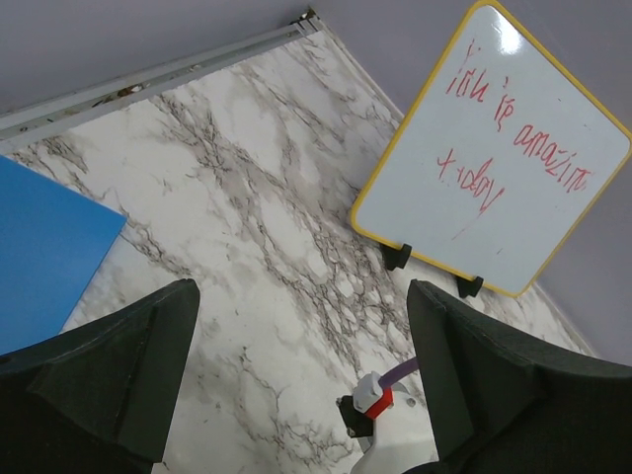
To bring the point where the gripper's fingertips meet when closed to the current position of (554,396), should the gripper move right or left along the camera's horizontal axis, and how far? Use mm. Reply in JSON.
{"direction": "right", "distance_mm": 43}

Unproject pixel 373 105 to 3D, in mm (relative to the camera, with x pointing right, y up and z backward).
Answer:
(90, 227, -641)

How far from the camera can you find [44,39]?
316 mm

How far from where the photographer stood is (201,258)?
0.361m

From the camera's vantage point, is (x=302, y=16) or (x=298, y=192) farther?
(x=302, y=16)

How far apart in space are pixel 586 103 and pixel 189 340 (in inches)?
21.63

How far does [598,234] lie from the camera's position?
2.087ft

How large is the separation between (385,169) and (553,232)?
30.6 centimetres

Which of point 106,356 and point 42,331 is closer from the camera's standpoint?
point 106,356

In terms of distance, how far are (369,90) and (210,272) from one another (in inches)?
17.60

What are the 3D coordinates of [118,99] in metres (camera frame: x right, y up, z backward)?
(-0.204, 0.144, -0.388)

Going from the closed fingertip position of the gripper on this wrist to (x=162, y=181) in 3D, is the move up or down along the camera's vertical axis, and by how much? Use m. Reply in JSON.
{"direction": "up", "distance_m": 0.077}

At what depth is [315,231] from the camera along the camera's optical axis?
1.496ft

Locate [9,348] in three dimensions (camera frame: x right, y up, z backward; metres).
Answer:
(-0.199, -0.068, -0.246)

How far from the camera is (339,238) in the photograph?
0.475 m

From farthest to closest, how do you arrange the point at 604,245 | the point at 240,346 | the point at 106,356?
the point at 604,245, the point at 240,346, the point at 106,356

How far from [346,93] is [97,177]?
0.403 m

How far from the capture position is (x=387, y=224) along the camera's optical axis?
472mm

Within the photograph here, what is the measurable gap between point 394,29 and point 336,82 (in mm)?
134

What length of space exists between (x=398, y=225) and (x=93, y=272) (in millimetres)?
329

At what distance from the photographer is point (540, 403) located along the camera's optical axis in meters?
0.062

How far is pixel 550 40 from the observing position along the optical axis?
1.715ft

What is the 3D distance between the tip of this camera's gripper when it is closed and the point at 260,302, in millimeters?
238

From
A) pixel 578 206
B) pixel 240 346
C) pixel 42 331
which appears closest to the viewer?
pixel 42 331

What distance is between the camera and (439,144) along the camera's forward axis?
0.445 meters

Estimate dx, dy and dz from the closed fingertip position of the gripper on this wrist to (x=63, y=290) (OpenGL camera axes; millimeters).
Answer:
(-174, -16, -123)
